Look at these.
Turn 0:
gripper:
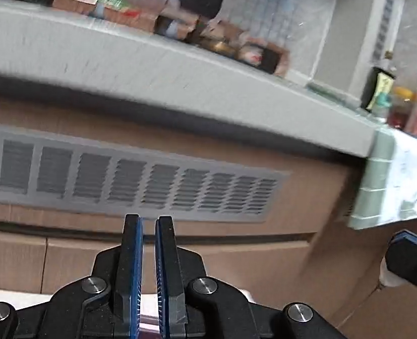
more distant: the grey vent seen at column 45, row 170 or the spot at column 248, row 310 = grey vent seen at column 45, row 170
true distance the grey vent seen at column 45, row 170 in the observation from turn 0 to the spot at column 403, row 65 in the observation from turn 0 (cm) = 120.7
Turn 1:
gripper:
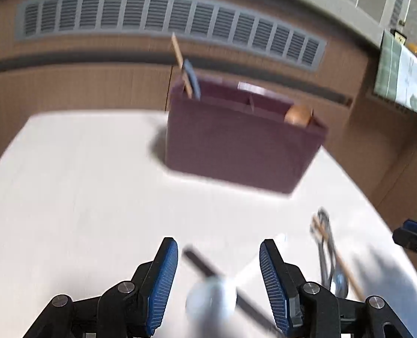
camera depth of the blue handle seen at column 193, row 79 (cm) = 27.1
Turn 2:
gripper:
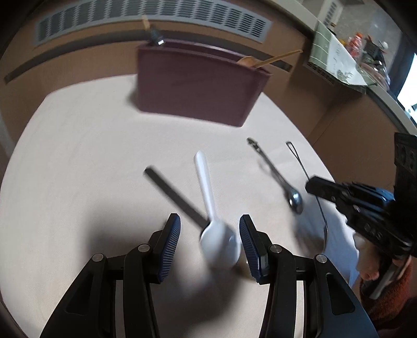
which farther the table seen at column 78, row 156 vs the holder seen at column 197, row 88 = holder
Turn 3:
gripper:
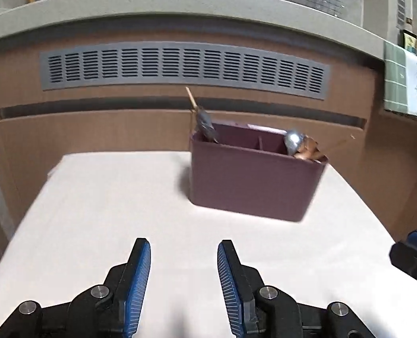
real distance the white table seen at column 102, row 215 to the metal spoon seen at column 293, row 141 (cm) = 30.2
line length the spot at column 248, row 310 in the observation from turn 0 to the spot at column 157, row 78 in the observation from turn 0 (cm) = 21.7
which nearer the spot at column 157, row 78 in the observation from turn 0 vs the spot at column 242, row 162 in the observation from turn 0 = spot at column 157, row 78 in the observation from turn 0
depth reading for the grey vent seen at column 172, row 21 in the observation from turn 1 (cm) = 31.7
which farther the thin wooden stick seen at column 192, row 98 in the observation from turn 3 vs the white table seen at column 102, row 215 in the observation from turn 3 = thin wooden stick
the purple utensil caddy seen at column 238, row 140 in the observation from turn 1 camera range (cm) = 25.2
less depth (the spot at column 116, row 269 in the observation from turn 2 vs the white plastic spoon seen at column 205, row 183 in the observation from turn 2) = spot at column 116, row 269 in the observation from turn 2
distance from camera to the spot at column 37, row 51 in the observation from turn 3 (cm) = 35.2
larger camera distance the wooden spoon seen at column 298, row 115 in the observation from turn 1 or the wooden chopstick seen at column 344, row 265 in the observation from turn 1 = wooden spoon
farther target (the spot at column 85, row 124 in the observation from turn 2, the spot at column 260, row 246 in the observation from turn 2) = spot at column 85, row 124 in the observation from turn 2
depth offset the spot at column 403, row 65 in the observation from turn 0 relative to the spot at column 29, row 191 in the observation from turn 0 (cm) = 69.5
